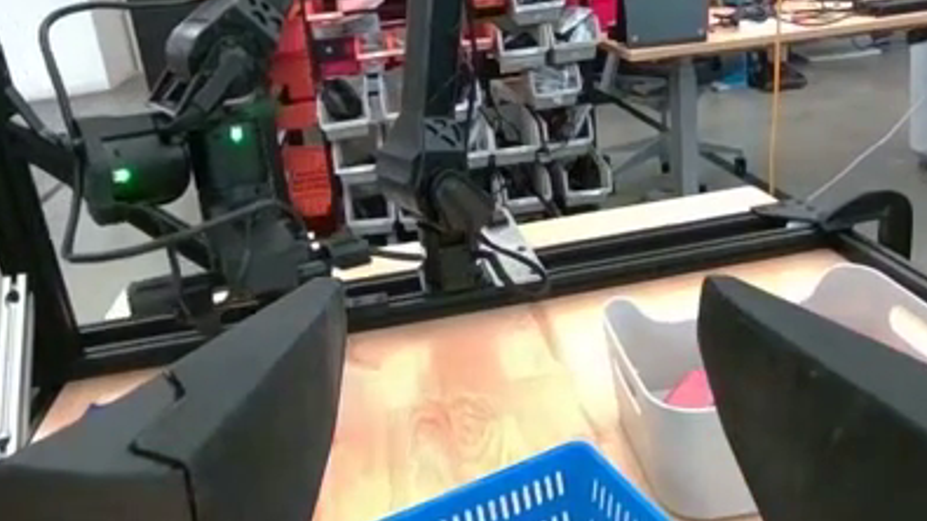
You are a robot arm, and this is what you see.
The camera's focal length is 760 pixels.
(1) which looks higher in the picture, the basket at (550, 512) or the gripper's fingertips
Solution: the gripper's fingertips
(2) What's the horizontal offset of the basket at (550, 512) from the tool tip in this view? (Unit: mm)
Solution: 47 mm to the right
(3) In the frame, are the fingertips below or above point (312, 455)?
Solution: above
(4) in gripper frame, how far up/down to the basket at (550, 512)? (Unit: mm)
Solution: 267 mm down
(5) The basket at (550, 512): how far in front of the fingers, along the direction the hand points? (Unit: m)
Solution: 0.231 m
